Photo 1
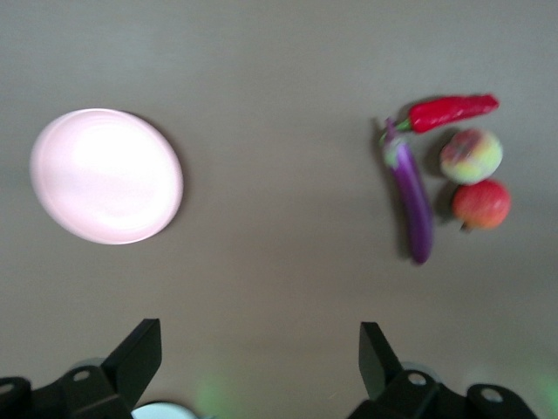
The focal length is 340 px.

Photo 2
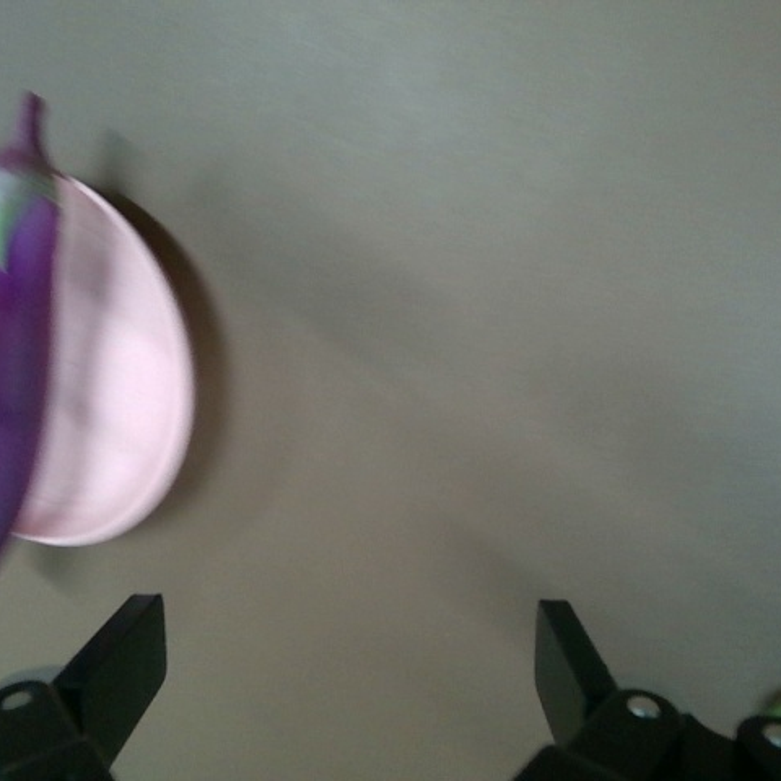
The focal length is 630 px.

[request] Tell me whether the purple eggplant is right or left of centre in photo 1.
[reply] right
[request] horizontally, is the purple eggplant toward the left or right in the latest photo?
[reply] left
